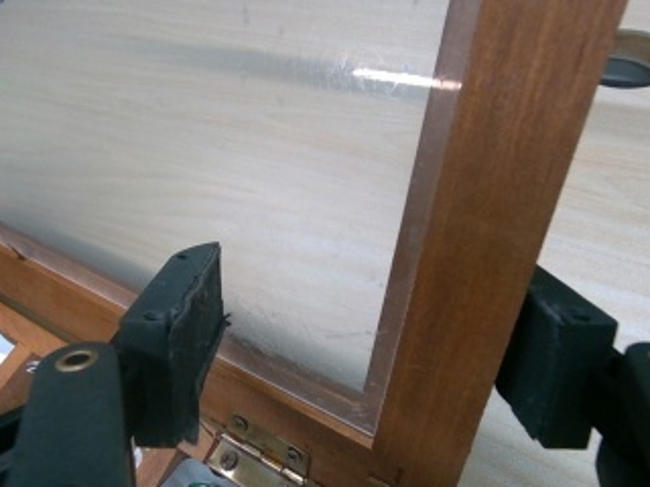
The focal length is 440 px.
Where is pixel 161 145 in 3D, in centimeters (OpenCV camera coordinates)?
(-9.8, -5.9, 25.8)

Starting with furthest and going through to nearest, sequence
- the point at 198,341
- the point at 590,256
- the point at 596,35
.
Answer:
the point at 590,256
the point at 198,341
the point at 596,35

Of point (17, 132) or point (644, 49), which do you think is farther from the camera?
point (17, 132)

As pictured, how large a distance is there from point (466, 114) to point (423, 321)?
0.033 metres

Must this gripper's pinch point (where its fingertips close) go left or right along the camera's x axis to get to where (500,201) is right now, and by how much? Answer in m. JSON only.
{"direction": "right", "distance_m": 0.022}

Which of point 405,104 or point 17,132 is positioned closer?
point 405,104

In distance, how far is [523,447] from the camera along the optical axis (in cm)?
14.4

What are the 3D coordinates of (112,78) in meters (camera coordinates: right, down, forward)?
(-0.154, -0.120, 0.311)

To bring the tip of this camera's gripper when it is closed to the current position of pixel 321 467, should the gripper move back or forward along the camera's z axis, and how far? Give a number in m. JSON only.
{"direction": "back", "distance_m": 0.024}

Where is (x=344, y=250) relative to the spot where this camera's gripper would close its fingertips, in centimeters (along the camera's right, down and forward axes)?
(0.5, -0.5, 8.4)

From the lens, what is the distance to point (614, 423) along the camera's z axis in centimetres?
6.5

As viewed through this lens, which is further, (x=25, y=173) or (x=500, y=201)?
(x=25, y=173)

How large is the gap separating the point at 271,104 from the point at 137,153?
0.086 meters

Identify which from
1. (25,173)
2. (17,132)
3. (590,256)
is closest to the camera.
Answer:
(590,256)

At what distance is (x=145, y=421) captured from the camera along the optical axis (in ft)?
0.227

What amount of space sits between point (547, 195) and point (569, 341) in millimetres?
23

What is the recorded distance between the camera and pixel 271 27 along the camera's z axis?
0.309 meters

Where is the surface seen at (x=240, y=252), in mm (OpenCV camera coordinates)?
(-40, 4, 204)

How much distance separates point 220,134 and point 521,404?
0.723 ft

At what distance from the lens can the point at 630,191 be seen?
0.622ft

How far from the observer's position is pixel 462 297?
0.070 metres

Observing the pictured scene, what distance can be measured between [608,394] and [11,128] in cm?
36.7

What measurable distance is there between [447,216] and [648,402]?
34 millimetres

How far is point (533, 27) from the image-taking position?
57 millimetres

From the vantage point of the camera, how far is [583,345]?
0.068 meters

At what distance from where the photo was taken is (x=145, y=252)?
21.4 centimetres

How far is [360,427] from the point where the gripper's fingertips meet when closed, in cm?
3.9
